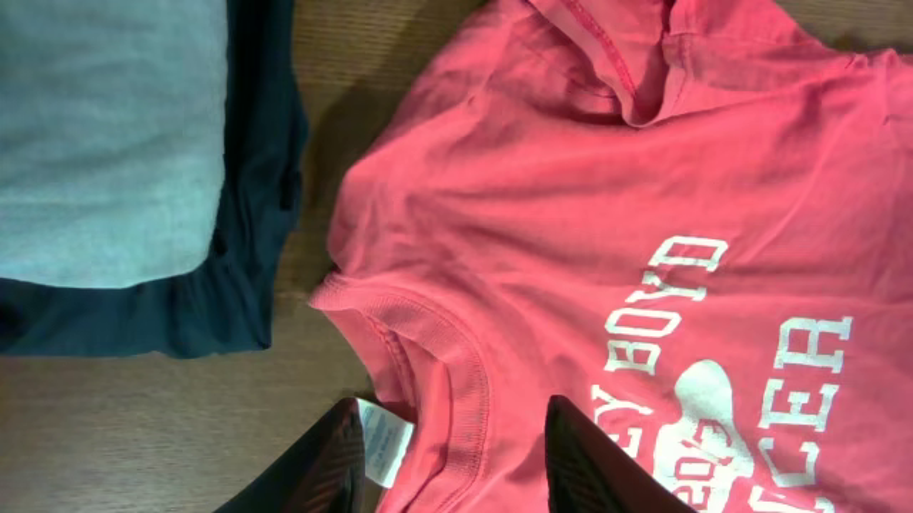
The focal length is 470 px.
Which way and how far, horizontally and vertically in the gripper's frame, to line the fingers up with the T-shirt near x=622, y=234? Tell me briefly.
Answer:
Go 0.087 m to the right and 0.024 m down.
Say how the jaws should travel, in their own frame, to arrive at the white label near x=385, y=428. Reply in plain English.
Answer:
0.036 m to the left, 0.110 m down and 0.103 m forward from the fingertips.
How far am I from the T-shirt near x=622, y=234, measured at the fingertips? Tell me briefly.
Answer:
Estimated at 0.177 m.
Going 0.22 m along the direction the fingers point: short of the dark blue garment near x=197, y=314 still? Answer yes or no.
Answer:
No.
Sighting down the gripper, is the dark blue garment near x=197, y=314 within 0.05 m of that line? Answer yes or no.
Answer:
No.
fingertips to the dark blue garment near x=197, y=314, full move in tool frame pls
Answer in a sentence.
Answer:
It's 0.107 m to the left, 0.033 m down and 0.090 m forward.
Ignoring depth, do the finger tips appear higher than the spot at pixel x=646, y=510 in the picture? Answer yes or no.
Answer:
Yes.
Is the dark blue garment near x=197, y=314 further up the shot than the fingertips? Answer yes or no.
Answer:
Yes.
